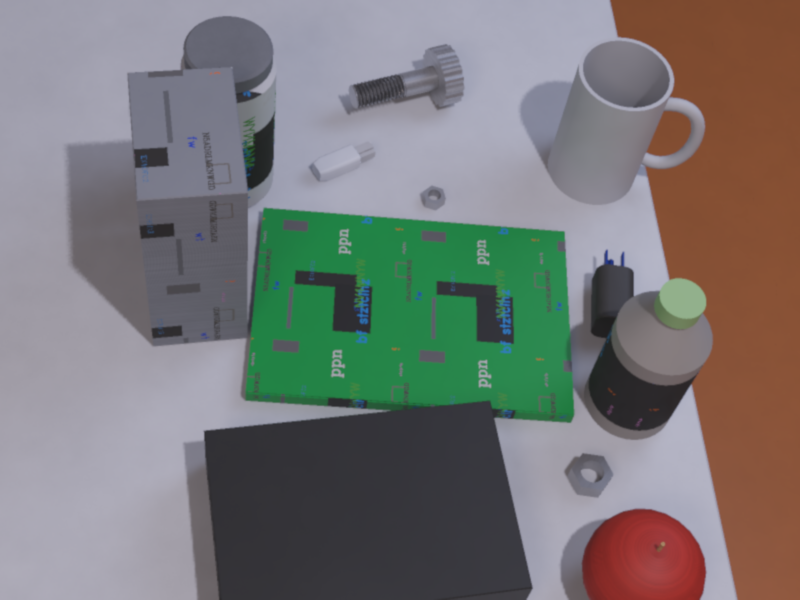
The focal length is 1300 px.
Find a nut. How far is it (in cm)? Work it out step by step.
Position in the image: (594, 465)
Edges: (577, 494), (603, 456)
Size in pixels = √((603 − 577)² + (494 − 456)²) = 46 px
Physical size ≈ 3.2 cm
Depth = focal length × physical size ÷ size in pixels = 1300 × 3.2 ÷ 46 = 90.4 cm
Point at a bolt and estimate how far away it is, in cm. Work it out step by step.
Position in the image: (417, 81)
Edges: (350, 98), (461, 70)
Size in pixels = √((461 − 350)² + (98 − 70)²) = 114 px
Physical size ≈ 9.1 cm
Depth = focal length × physical size ÷ size in pixels = 1300 × 9.1 ÷ 114 = 103.8 cm
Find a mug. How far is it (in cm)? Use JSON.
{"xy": [612, 133], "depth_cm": 95.5}
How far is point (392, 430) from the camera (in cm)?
85.0
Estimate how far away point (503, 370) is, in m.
0.928
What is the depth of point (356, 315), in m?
0.939
